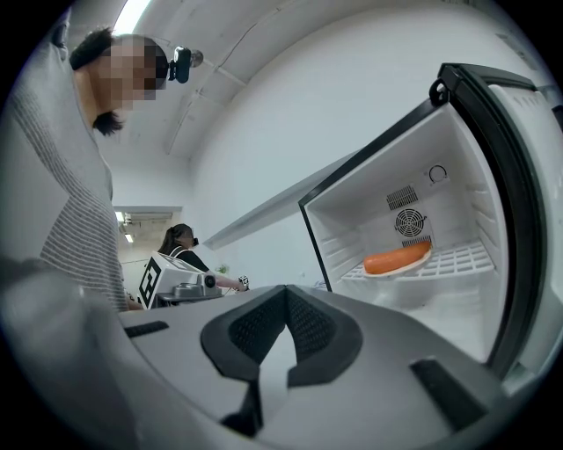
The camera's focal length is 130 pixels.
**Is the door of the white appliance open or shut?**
Open

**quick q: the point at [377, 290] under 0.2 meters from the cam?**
No.

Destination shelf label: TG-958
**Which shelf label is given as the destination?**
The destination shelf label is TG-958.

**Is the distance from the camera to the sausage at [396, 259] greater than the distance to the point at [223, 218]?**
No.

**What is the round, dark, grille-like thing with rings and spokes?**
A fan vent

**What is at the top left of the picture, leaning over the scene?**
A person with a head-mounted device

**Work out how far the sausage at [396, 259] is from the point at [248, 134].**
Looks like 1.452 meters.

